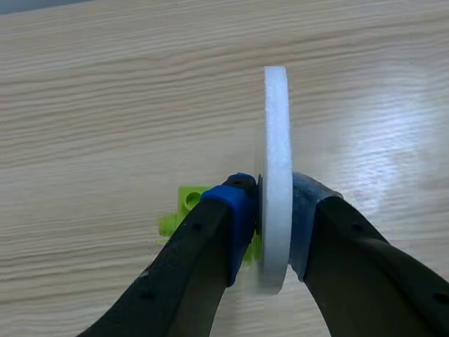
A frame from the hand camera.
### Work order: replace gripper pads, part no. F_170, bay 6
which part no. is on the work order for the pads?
F_170

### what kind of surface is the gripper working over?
a light wood-grain tabletop

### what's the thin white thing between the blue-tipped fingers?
It's a flat white slab or disc seen edge-on, held in the gripper.

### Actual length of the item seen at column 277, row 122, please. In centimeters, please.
8.2 cm.

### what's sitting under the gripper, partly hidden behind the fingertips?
a bright green piece

